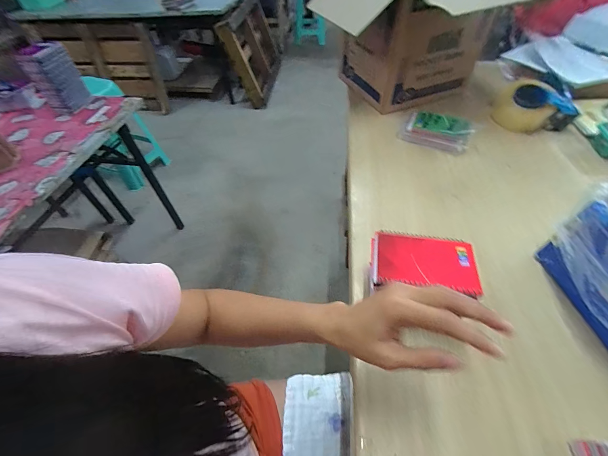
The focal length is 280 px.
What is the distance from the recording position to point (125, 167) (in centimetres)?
201.3

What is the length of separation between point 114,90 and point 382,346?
2239 millimetres

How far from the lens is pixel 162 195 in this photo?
1.700 meters

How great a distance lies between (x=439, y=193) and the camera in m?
0.615

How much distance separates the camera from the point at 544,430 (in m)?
0.340

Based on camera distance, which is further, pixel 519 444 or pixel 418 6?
pixel 418 6

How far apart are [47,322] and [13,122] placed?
1.674 m

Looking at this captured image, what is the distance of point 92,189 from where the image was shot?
190.6 centimetres

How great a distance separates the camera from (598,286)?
1.265 feet

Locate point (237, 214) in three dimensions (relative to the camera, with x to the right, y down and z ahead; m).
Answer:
(-0.485, -0.102, 2.060)

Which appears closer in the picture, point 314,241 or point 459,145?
point 459,145

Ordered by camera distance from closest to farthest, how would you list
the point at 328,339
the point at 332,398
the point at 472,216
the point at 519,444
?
the point at 328,339 → the point at 519,444 → the point at 332,398 → the point at 472,216

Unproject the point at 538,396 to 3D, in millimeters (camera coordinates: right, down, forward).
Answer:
(303, 217, 364)

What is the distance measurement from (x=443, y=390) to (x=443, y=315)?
21.2 centimetres

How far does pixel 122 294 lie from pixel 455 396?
0.404 meters

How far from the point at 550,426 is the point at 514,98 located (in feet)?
2.522

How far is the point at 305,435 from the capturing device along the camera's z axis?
0.473 metres

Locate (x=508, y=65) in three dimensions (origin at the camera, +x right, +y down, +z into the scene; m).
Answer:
(0.711, -0.564, 0.982)

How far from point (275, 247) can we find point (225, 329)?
1.378m

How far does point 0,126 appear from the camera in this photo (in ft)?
4.131

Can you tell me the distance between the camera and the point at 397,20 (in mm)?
670

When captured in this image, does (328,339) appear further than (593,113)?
No

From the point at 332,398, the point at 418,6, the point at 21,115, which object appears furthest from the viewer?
the point at 21,115
